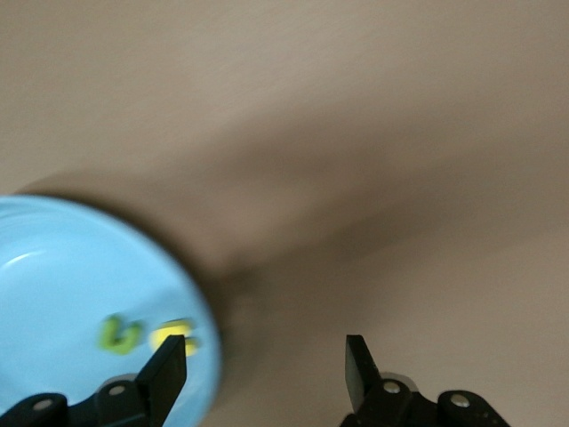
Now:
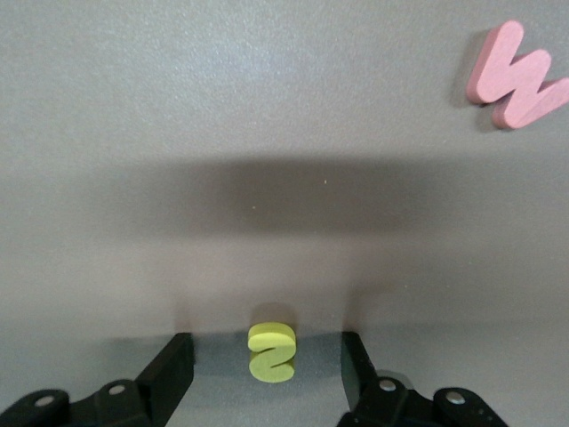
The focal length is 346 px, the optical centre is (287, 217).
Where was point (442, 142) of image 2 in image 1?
out of view
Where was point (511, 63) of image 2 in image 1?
out of view
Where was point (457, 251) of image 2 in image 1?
out of view
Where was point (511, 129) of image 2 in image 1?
out of view
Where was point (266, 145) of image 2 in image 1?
out of view
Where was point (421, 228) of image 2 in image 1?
out of view
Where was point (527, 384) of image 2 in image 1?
out of view
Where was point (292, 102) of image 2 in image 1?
out of view
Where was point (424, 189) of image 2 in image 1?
out of view
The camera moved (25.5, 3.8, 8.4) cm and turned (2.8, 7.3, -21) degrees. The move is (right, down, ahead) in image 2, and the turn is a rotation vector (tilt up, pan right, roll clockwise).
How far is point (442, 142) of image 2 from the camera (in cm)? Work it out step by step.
In image 1: out of view, so can't triangulate
Estimated depth ≈ 12.5 cm
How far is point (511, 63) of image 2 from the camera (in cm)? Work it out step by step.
In image 1: out of view, so can't triangulate
Estimated depth ≈ 11.4 cm
